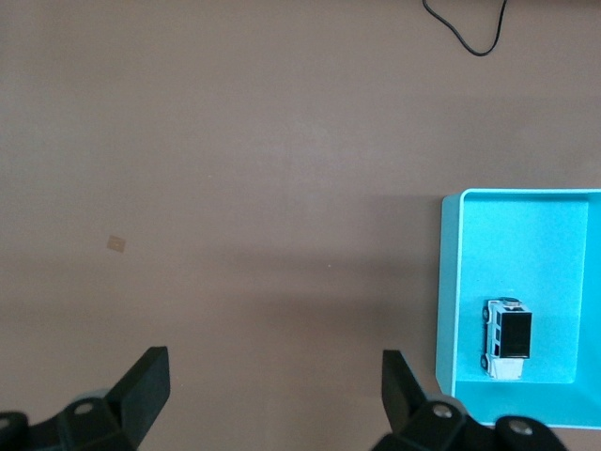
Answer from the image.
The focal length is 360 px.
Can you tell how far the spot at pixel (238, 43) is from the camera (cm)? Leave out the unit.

56.2

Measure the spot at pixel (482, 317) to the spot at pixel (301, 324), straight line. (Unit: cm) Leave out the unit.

28.8

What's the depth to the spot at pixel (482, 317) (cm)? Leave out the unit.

57.5

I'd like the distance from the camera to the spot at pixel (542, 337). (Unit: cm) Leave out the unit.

57.3

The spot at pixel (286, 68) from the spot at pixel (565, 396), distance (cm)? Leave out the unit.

65.7

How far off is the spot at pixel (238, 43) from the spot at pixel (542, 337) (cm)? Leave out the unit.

66.7

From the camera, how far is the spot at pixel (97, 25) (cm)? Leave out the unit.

57.2

